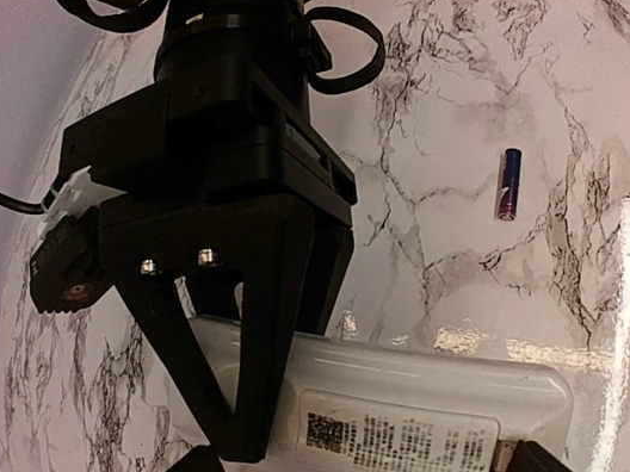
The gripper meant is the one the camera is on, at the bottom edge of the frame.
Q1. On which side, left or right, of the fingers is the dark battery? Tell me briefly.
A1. Right, as far as I can tell.

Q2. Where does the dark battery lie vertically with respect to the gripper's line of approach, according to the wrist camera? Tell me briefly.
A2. Around 48mm up, I think.

